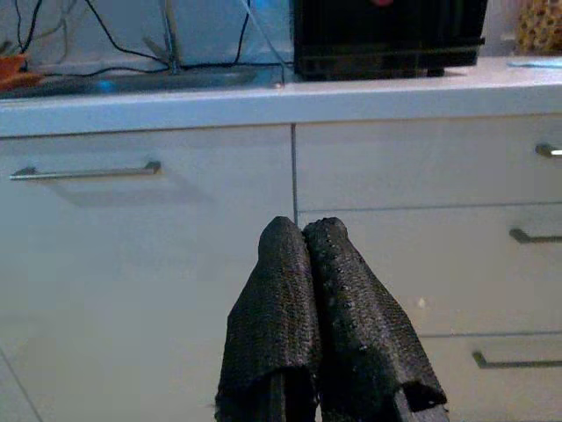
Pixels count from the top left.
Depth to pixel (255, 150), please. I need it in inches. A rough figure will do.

18 in

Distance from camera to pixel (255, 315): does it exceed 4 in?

Nope

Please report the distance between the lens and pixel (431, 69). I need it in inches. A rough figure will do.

21 in

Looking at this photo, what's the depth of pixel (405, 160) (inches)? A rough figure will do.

18 in

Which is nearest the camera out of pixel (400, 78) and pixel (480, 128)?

Pixel (480, 128)

